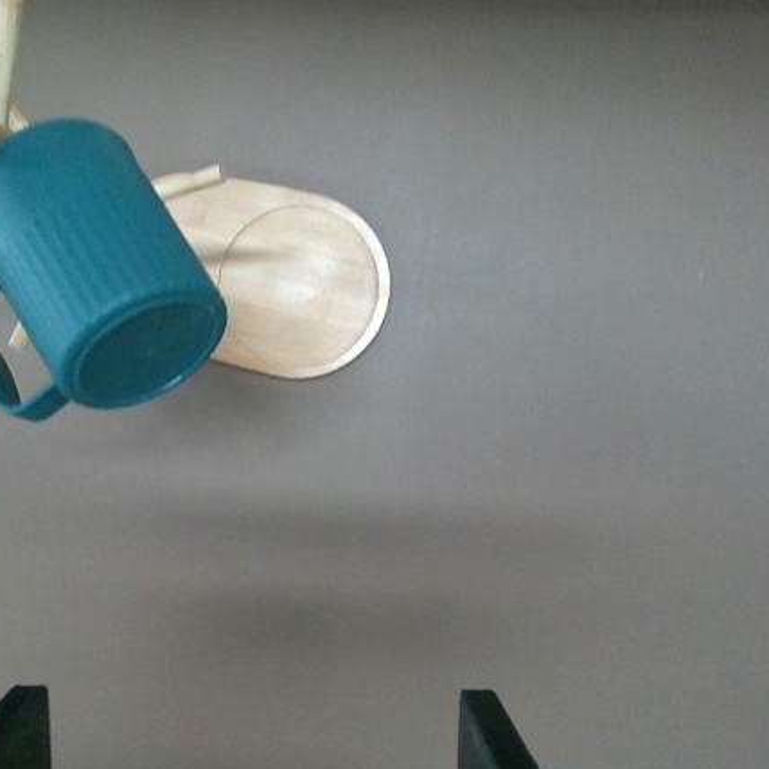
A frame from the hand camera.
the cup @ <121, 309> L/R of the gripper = left
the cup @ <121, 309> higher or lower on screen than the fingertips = higher
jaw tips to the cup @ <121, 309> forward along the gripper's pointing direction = 4in
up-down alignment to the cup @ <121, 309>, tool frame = up: 4in
